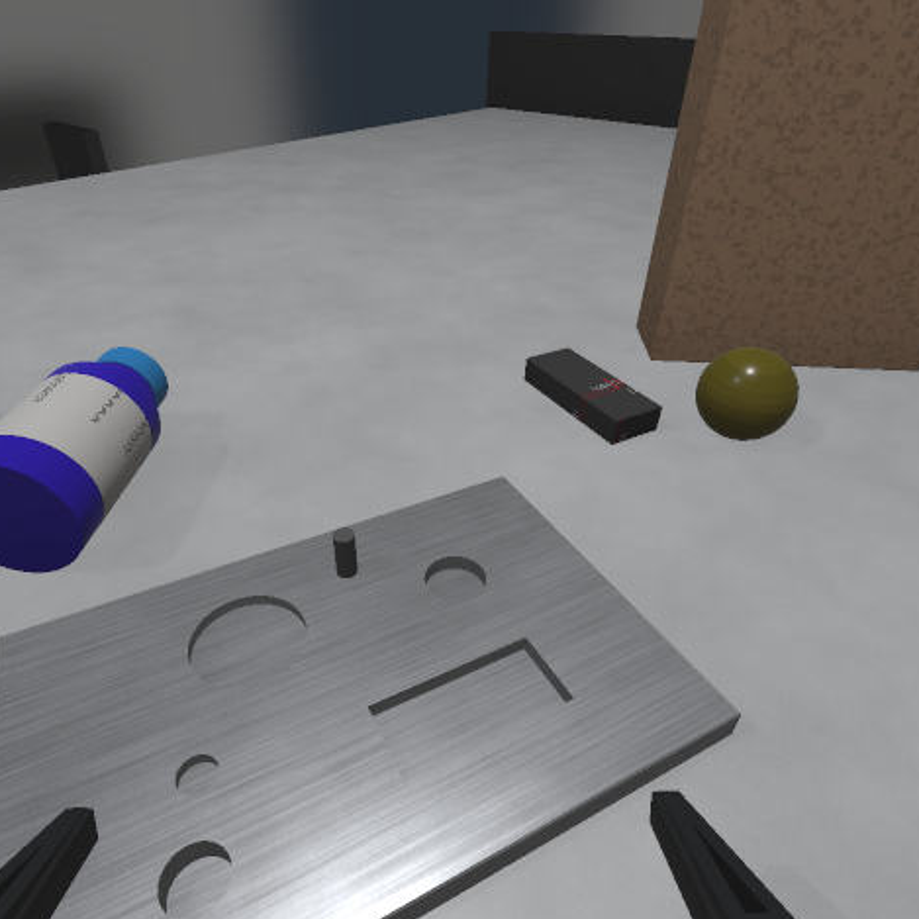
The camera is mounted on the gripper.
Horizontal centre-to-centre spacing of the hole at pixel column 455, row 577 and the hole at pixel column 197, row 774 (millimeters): 89
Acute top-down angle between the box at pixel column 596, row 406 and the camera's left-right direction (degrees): 60
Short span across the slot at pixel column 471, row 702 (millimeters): 22
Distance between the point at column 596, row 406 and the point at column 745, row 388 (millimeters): 59
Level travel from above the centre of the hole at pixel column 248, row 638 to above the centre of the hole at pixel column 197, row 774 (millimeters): 39
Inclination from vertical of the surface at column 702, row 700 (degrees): 90
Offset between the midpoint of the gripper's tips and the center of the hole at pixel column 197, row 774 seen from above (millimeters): 52
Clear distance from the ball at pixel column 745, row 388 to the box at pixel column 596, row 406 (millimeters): 15
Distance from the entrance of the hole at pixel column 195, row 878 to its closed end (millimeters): 8
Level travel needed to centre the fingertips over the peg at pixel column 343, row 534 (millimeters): 93
